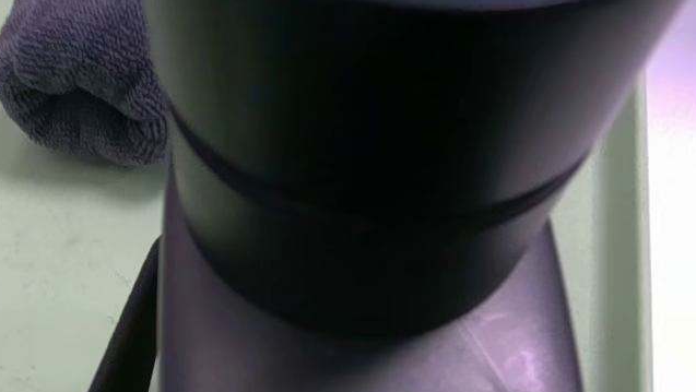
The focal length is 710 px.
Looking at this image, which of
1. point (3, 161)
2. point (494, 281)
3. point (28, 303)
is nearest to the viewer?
point (494, 281)

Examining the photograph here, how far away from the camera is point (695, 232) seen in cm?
20.1

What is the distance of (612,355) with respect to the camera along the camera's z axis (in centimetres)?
17.2

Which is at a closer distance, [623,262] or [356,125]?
[356,125]

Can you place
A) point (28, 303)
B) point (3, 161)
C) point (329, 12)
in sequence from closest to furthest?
1. point (329, 12)
2. point (28, 303)
3. point (3, 161)

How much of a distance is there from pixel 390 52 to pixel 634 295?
15.5 centimetres

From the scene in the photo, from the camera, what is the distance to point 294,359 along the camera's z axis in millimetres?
68

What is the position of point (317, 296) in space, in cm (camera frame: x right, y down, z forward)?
(-0.3, 0.9, 6.4)

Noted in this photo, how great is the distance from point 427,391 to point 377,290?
1.3cm

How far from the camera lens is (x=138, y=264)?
6.91 inches

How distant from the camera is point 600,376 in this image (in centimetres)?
17.0

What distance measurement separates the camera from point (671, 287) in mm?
190

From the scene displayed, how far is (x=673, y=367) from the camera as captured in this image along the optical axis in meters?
0.18

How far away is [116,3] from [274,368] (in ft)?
0.40

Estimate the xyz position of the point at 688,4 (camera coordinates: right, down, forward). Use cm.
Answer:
(10.9, -6.1, 25.3)

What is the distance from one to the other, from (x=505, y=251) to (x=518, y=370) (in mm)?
14

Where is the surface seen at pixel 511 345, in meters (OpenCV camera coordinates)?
(0.016, 0.015, 0.072)

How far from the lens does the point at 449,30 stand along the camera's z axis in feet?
0.14

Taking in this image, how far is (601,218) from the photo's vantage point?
19.6cm

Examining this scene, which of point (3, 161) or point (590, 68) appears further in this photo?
point (3, 161)

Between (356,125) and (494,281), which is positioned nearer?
(356,125)
